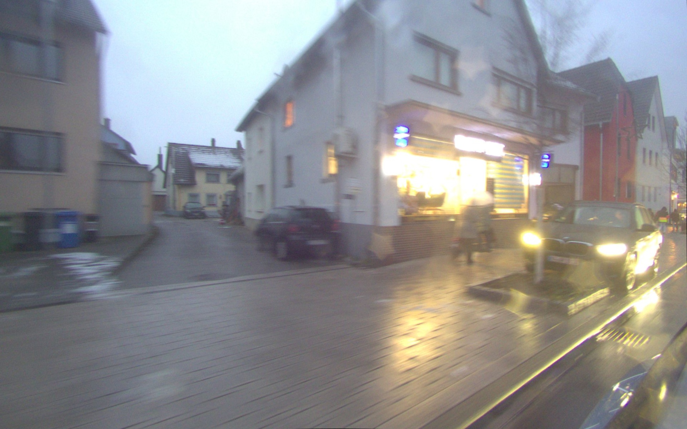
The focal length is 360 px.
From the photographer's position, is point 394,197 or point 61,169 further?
point 61,169

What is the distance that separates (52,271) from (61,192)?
6.06 meters

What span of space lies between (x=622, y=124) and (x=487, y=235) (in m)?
18.6

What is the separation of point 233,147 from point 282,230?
3691cm

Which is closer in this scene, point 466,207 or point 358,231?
point 466,207

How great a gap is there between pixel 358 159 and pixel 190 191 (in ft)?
103

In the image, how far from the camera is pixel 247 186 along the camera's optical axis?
23.1m

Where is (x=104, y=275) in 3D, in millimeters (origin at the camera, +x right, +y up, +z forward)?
(-4439, -1183, 6729)

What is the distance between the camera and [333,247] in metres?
9.79

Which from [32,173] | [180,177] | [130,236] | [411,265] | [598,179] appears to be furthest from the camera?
[180,177]

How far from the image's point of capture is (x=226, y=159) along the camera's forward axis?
40.7 meters

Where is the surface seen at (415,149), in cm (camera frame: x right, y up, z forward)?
(211, 159, 970)

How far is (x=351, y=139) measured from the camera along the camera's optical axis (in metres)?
9.79

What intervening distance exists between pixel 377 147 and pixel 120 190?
36.6ft

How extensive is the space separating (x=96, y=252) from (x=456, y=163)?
1048cm

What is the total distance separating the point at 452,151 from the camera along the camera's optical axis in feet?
34.9

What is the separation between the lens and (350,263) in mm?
9081

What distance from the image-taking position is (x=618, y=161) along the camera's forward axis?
21765 mm

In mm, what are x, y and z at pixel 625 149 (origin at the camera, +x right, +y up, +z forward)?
(18482, 3785, 22934)

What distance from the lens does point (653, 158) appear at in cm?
2866

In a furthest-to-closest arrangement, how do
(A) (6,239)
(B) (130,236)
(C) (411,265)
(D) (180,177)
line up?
1. (D) (180,177)
2. (B) (130,236)
3. (A) (6,239)
4. (C) (411,265)

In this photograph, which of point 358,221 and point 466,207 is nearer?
point 466,207

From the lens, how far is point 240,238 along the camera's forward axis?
15.4m
